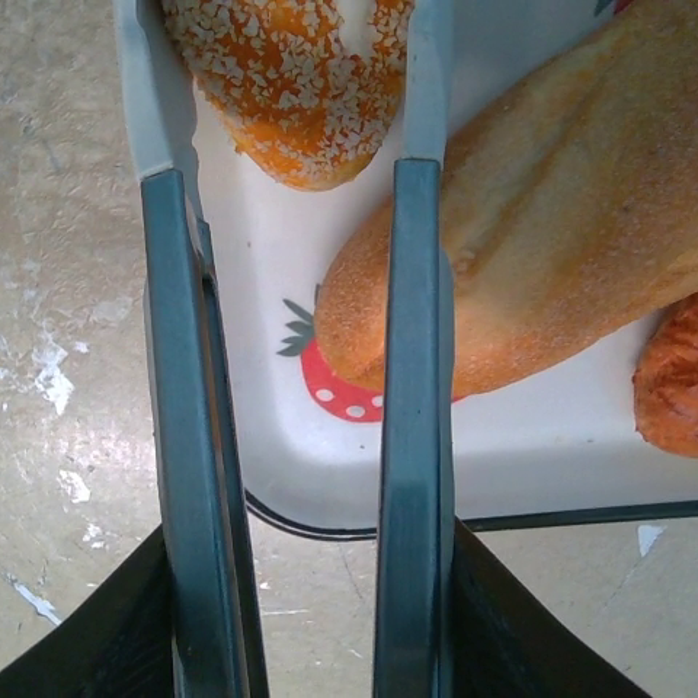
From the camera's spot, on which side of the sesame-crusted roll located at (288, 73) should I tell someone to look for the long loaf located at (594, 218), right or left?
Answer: right
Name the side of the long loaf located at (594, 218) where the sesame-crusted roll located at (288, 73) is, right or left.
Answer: left
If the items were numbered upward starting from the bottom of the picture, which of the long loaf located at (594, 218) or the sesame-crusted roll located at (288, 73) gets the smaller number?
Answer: the long loaf
